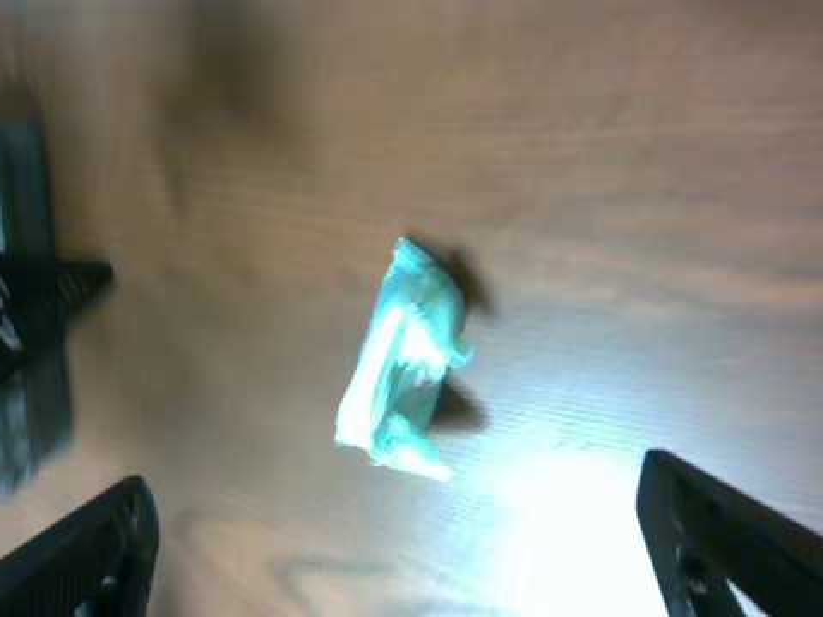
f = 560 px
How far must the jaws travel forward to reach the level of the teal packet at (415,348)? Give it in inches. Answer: Something like 6.9in.
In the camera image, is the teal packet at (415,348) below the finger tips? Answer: No.
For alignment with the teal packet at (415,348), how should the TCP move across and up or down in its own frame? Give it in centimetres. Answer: It's 1.7cm right and 6.6cm down.
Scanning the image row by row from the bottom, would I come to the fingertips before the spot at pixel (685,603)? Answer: No.
